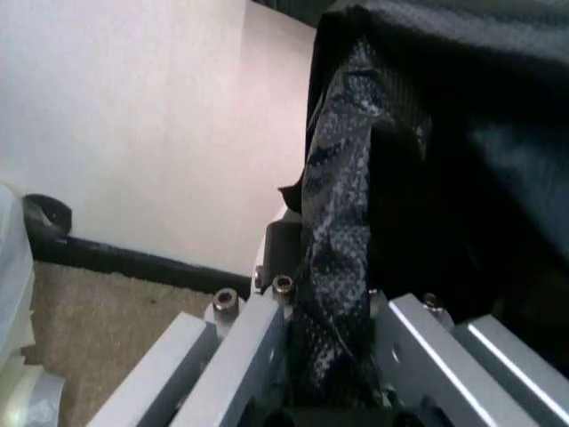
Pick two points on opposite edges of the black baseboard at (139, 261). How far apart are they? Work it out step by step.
Actual size: about 4.1 cm
Edge pixels: (137, 277), (141, 253)
Size in pixels = sqrt((141 - 137)^2 + (277 - 253)^2) = 24 px
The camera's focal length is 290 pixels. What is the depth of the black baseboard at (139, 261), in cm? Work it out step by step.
Distance from the camera = focal length * actual size / size in pixels = 290 * 4.1 / 24 = 49.5 cm
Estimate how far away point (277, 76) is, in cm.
35.7
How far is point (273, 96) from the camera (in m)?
0.37
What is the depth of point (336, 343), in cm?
8.1
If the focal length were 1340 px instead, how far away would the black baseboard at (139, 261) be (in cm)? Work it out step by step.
Distance from the camera = focal length * actual size / size in pixels = 1340 * 4.1 / 24 = 228.9 cm
